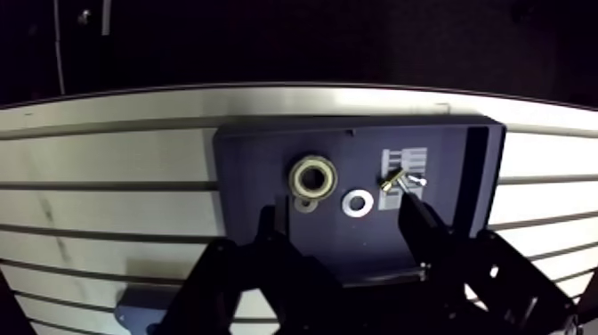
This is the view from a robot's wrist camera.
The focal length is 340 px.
(1) What depth does the camera see the bearing near 313,176 at (m)? Round it.
Solution: 0.25
(2) Where along the depth axis is the flat bright washer near 358,203, counting from the camera (m)? Round it.
Solution: 0.26
(3) Please compute the straight-line distance between the bearing near 313,176 and the shallow dark tray near 254,156. I need it in m. Round it.
Solution: 0.05
